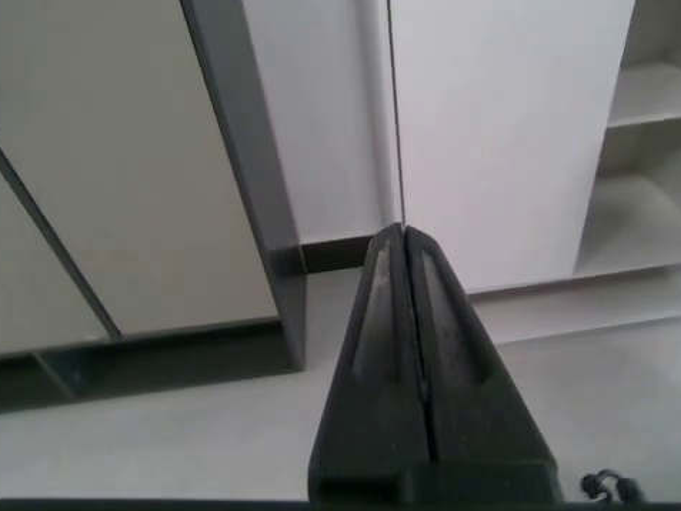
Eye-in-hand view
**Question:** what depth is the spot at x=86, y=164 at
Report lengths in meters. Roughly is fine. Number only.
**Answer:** 0.53

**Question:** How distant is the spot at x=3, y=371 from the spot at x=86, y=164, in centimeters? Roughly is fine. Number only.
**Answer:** 52

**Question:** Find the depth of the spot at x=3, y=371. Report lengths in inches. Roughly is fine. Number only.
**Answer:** 33

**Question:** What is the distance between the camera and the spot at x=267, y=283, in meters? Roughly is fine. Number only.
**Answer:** 0.64

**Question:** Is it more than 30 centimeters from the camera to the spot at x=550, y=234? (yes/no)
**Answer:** yes

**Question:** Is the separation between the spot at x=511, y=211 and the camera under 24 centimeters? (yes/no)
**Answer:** no

